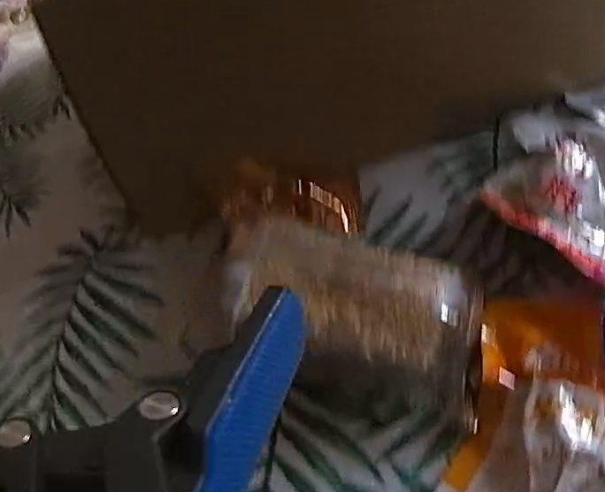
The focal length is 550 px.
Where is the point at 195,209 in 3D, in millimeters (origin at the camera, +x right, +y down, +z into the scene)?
(-47, -15, 234)

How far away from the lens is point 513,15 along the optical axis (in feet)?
0.644

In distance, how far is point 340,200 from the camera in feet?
0.764

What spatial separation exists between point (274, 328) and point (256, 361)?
0.011 m

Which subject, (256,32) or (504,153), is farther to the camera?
(504,153)

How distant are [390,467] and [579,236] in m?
0.115

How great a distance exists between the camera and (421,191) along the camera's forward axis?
0.233m

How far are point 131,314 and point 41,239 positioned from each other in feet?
0.251

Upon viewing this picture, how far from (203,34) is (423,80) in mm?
94

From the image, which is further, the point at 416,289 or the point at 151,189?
the point at 151,189

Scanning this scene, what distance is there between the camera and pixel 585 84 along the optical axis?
24.6 cm

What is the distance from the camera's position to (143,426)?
0.270 feet

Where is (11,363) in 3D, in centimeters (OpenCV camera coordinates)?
(-13.4, 5.6, 21.7)

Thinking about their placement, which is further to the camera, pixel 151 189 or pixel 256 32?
pixel 151 189

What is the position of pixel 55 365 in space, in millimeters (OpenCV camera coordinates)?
(-108, 53, 213)

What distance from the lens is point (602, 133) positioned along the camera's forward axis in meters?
0.216

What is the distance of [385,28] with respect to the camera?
186 mm

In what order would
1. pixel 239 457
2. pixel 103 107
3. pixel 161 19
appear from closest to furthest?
1. pixel 239 457
2. pixel 161 19
3. pixel 103 107

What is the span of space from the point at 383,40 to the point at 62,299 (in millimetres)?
179

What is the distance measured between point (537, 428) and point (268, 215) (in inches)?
4.50

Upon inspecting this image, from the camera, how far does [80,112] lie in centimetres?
18.0

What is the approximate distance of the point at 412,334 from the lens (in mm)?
170

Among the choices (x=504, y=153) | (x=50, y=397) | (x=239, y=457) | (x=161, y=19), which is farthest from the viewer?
(x=504, y=153)
